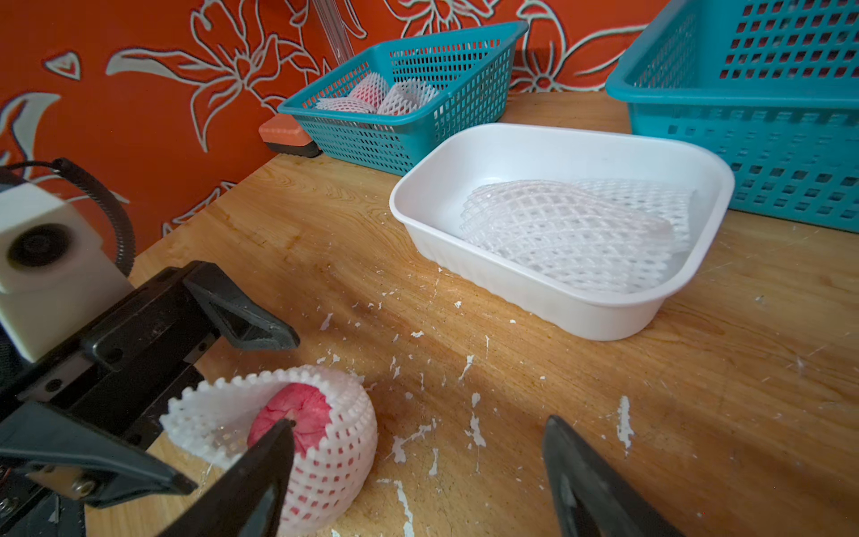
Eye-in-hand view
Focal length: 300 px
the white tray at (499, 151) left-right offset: Right 9.0cm.
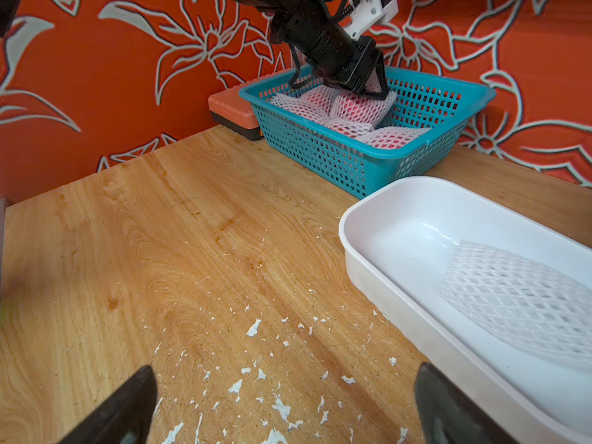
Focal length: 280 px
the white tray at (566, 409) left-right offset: Right 22.0cm.
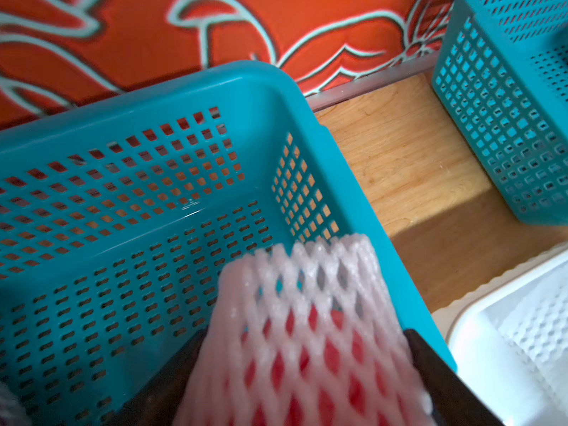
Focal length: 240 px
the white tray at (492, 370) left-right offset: Right 15.8cm.
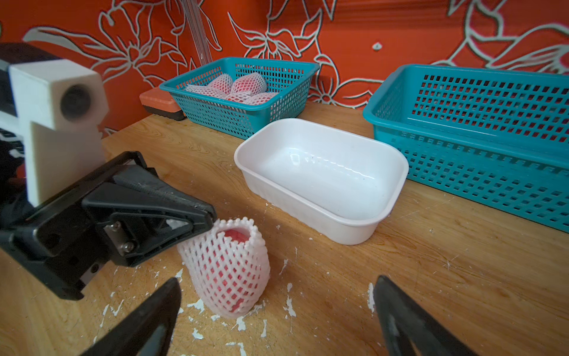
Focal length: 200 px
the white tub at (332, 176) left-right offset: Right 9.8cm.
